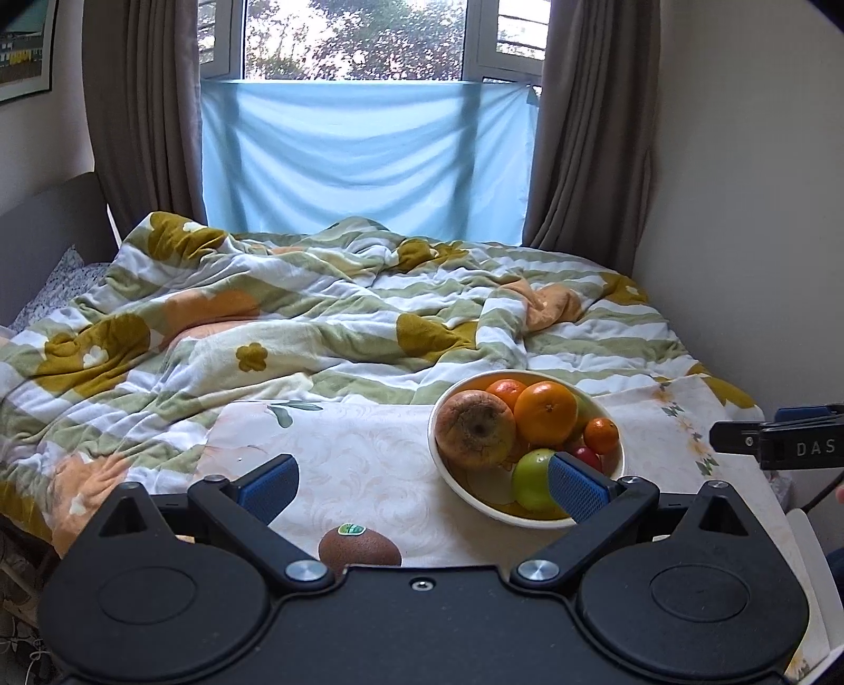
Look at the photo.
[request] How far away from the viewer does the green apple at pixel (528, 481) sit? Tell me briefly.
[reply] 30.4 cm, roughly.
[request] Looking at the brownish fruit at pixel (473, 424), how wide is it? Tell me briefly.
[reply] About 6.9 cm across.
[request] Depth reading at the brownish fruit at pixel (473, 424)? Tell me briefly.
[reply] Approximately 32.2 cm.
